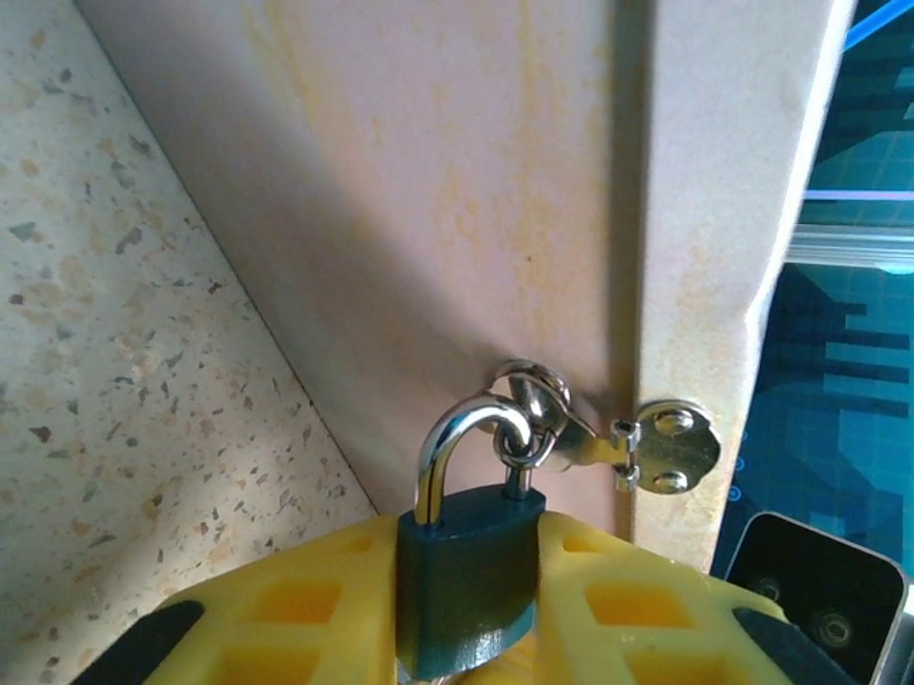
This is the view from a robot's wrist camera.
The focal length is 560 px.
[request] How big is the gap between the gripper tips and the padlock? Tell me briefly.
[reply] Around 1.2cm to the padlock.
